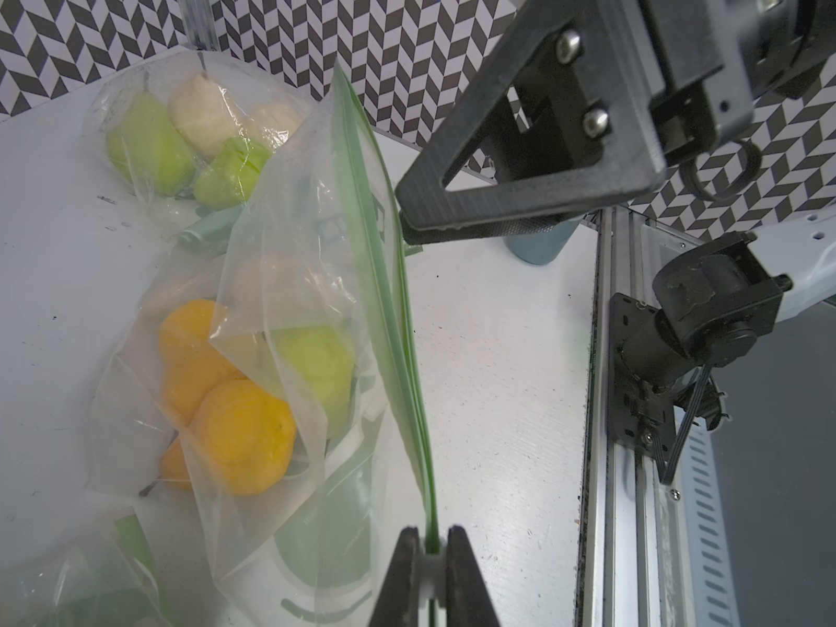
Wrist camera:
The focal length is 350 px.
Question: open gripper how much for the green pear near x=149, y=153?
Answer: I'd say 69 millimetres.

